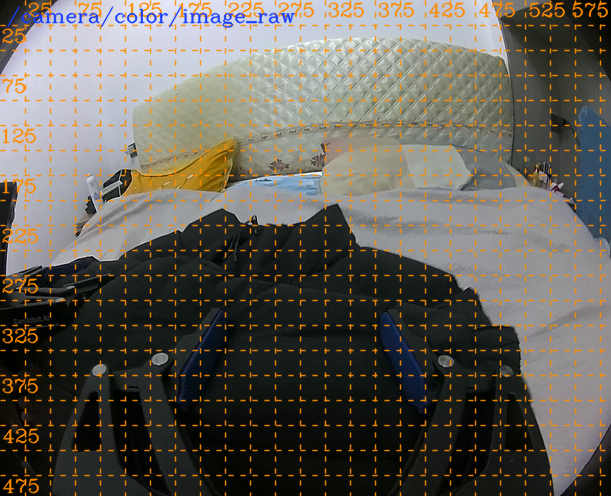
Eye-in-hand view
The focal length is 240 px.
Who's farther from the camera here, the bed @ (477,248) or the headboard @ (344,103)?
The headboard, by depth.

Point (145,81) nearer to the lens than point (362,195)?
No

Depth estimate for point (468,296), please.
Around 0.175 m.

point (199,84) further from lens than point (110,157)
No

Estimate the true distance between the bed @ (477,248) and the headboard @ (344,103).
It's about 0.680 m.

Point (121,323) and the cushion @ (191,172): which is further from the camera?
The cushion @ (191,172) is more distant.

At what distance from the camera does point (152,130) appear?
The camera is 0.863 m from point (152,130).

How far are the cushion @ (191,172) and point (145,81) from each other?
Approximately 0.772 m.

